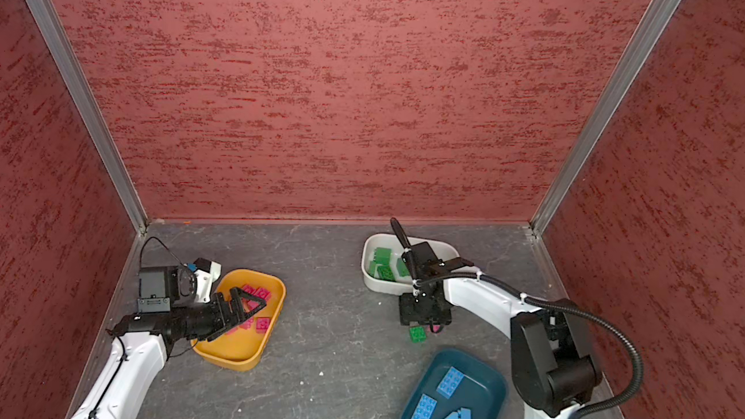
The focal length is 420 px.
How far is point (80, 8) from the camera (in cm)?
83.7
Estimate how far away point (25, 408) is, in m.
0.788
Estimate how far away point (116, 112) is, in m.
1.012
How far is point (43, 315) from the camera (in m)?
0.842
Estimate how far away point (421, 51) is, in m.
0.889
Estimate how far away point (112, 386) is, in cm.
49.4
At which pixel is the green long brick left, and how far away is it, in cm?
(379, 270), 111.8 cm
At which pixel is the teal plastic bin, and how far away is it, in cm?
(483, 388), 91.5 cm
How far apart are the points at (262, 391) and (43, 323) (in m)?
0.467
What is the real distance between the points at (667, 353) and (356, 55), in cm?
87.2
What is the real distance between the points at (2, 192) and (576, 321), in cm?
93.7
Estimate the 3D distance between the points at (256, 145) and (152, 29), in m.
0.333
